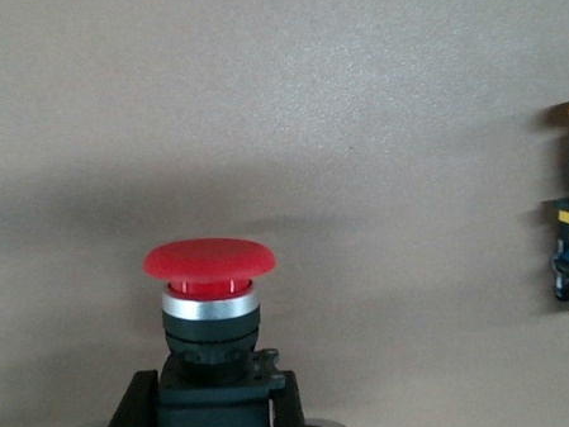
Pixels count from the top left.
> How far are the spot at (417, 375) and the spot at (113, 303) from each other?
A. 396 millimetres
B. 221 millimetres
C. 69 millimetres
D. 123 millimetres
D
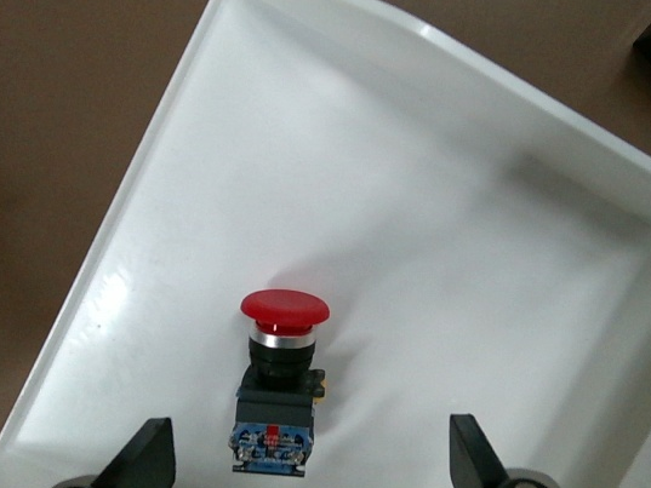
> How far are the spot at (163, 143) and the spot at (281, 274) from each other?
A. 82 millimetres
B. 12 millimetres
C. 43 millimetres
D. 23 millimetres
A
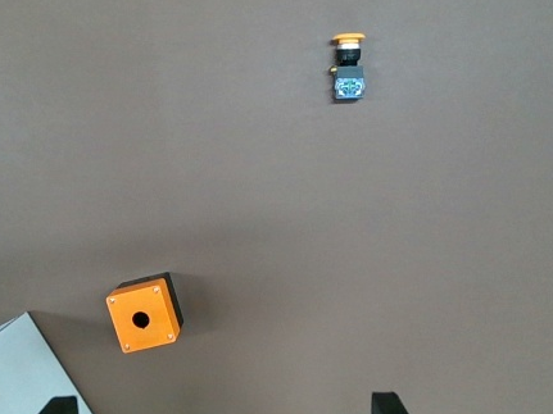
> How far are the spot at (415, 103) and the spot at (41, 186) from each other?
A. 1750 millimetres
B. 499 millimetres
C. 934 millimetres
B
